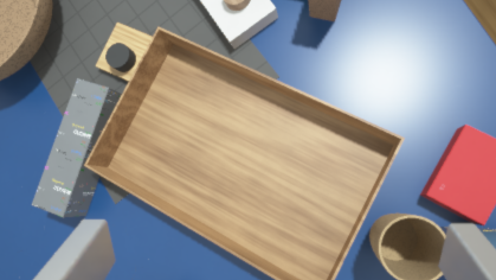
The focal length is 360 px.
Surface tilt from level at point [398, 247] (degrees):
0
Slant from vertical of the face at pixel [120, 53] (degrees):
90
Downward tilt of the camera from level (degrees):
75
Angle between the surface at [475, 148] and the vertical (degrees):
90
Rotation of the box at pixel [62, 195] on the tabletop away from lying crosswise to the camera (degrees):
72
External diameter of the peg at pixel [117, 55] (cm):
3
